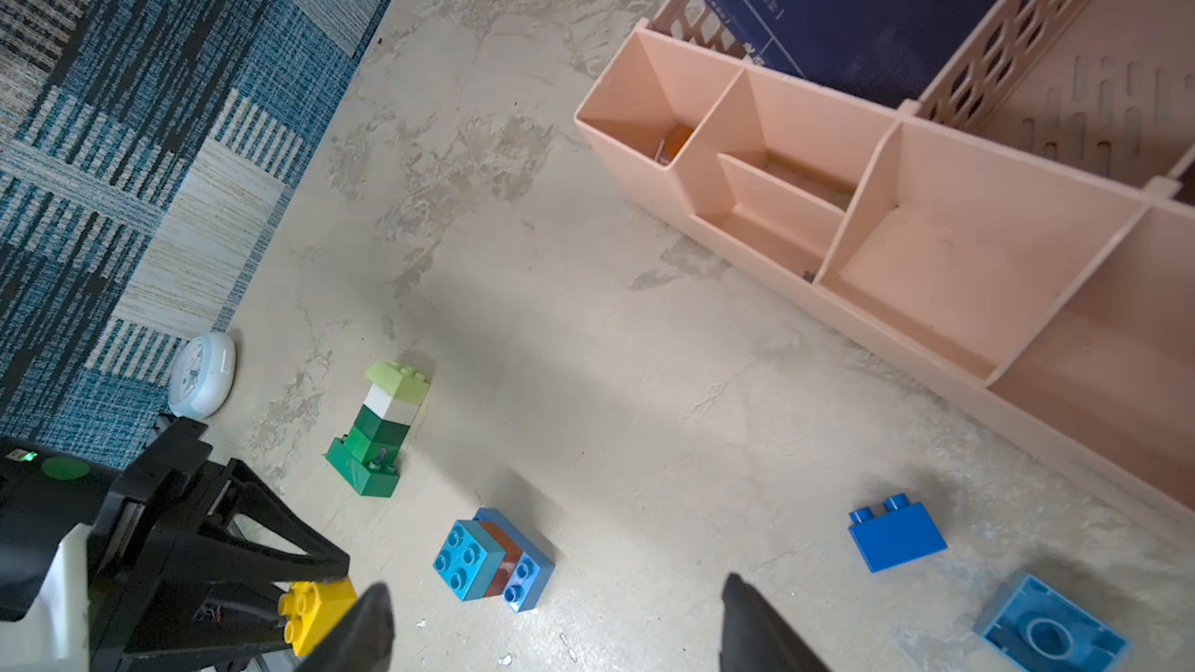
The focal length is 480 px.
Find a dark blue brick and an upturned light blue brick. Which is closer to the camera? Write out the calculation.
Dark blue brick: at (897, 534), depth ≈ 21.4 cm
Upturned light blue brick: at (1053, 638), depth ≈ 19.2 cm
Compare the depths: 19.2 < 21.4
Closer to the camera: upturned light blue brick
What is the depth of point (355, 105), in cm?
66.3
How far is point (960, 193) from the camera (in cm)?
20.7
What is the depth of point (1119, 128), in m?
0.231
